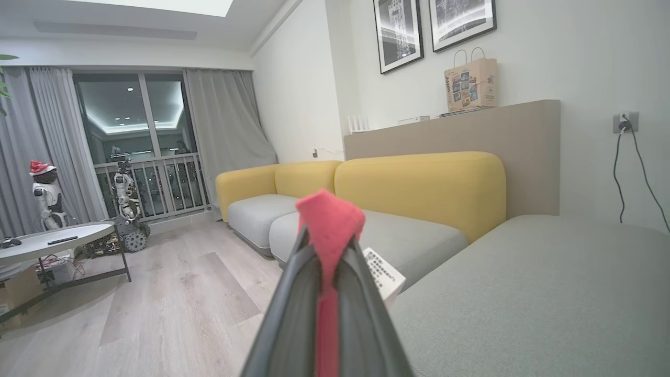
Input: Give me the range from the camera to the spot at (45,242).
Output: About 146.5 cm.
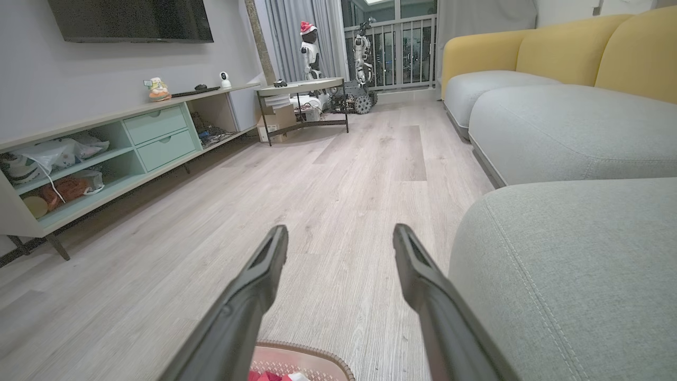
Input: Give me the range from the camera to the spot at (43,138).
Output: About 111.1 cm.
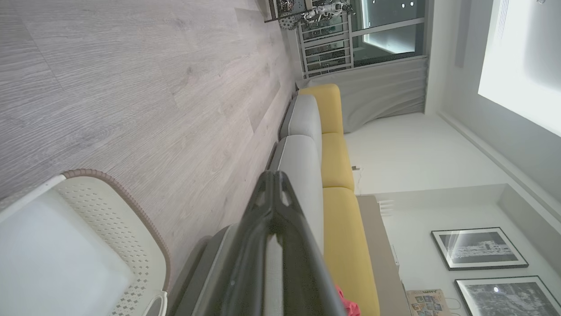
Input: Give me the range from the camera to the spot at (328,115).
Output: About 311.7 cm.
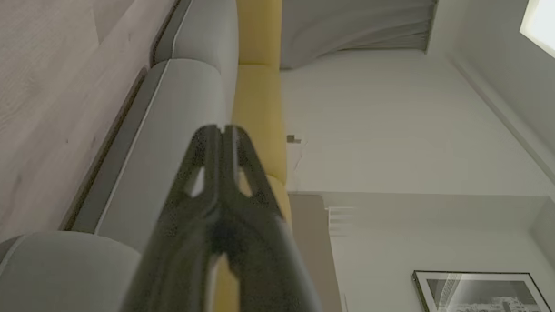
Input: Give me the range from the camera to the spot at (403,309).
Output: About 248.5 cm.
